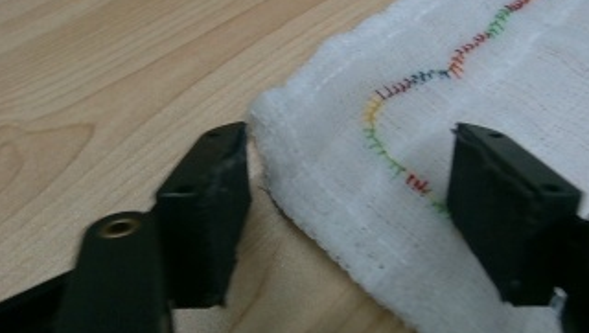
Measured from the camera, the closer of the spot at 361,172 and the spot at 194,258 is the spot at 194,258.
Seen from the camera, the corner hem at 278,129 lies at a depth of 4 in.
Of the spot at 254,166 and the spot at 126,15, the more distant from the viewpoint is the spot at 126,15.
